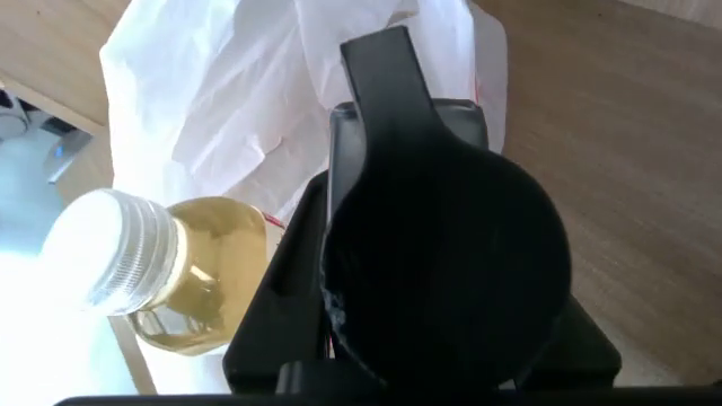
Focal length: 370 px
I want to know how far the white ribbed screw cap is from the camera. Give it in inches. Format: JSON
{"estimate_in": 4.1}
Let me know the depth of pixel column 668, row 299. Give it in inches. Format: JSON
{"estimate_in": 7.6}
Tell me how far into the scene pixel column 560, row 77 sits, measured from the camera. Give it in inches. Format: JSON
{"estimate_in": 10.4}
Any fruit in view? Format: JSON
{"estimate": false}
